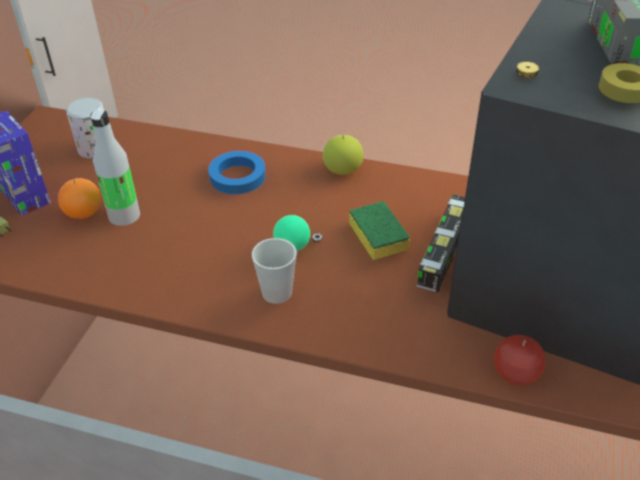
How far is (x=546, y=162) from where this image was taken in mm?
964

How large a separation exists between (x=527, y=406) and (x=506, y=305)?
15.6 cm

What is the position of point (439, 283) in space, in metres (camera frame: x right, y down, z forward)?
(0.204, 0.074, 1.262)

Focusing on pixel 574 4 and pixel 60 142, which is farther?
pixel 60 142

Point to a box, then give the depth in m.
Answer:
(441,247), 1.295 m

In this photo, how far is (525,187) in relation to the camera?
1003mm

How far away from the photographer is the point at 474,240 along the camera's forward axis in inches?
43.48

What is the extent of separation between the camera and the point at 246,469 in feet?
2.959

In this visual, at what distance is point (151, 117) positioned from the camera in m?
2.964

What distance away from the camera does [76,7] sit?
8.423 feet

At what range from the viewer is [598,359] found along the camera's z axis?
113.7 cm

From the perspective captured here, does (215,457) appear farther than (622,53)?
No

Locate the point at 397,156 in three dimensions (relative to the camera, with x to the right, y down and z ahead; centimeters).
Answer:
(28.8, -31.1, 275.1)

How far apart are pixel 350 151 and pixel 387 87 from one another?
171.6 cm

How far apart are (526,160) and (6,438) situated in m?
0.806

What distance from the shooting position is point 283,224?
1.318 meters

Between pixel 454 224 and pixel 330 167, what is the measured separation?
0.295m
